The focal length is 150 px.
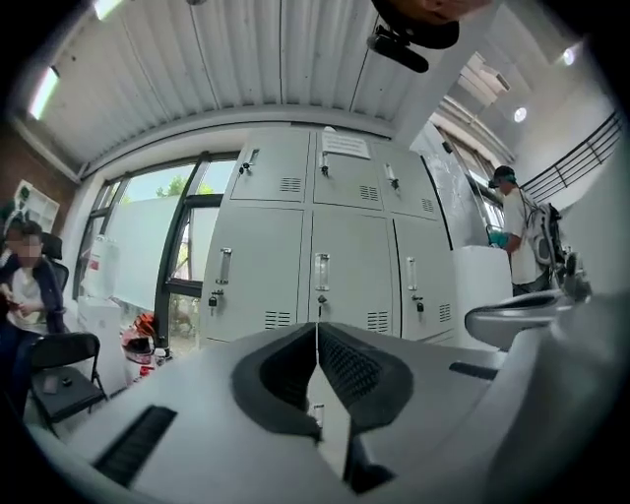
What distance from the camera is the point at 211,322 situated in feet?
1.10

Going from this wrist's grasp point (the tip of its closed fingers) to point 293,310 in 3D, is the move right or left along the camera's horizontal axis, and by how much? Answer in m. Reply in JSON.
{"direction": "left", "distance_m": 0.065}

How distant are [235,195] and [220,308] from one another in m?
0.36

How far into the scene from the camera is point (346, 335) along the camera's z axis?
0.08 m

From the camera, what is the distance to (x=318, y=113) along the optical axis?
3.709 feet

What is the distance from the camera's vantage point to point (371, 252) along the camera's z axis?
441 millimetres

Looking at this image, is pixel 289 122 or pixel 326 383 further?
pixel 289 122

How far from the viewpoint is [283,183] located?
0.48 m

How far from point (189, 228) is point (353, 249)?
1.46 metres

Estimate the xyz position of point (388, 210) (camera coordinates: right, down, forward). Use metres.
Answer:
(0.262, -0.148, 0.494)

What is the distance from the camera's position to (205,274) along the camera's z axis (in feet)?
1.22

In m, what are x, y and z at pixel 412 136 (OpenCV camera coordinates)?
(1.030, -1.219, 1.169)

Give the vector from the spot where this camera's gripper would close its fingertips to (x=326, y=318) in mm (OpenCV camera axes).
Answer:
(21, 125, 264)

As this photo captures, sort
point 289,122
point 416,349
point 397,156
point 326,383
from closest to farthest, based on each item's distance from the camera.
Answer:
point 416,349 → point 326,383 → point 397,156 → point 289,122

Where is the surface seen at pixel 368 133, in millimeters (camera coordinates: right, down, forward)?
(563, -1252, 1282)

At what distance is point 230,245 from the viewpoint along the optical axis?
15.88 inches

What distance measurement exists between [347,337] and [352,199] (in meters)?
0.48

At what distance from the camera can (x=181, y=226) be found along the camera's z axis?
1.07 meters

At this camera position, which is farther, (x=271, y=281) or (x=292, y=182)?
(x=292, y=182)

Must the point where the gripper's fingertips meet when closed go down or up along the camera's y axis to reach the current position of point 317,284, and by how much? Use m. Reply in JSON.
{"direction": "down", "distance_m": 0.039}

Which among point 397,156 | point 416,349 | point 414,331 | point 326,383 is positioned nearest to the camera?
point 416,349

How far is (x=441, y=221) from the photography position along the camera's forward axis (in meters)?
0.52

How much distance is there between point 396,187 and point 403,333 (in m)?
0.52

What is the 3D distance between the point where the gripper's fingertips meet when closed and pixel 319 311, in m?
0.29

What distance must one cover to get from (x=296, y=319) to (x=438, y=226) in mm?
636

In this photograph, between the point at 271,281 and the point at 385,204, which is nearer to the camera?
the point at 271,281

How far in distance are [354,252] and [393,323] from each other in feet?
0.79
